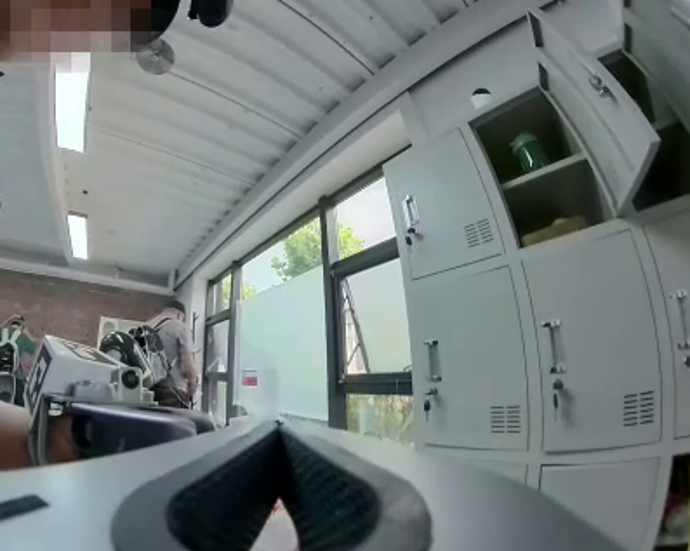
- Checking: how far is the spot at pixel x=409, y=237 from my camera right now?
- Looks like 0.81 metres.
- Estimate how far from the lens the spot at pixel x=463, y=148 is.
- Somewhere near 0.74 metres.
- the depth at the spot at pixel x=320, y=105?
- Maybe 1.71 metres.
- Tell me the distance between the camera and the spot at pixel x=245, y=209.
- Around 2.40 metres.
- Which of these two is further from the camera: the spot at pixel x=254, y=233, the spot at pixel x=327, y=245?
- The spot at pixel x=254, y=233 is further.
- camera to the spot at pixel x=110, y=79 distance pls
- 1.04 metres from the camera.
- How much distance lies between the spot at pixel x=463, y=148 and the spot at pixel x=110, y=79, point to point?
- I'd say 1.99 metres.
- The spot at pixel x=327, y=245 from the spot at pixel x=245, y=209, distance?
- The distance is about 0.98 metres.
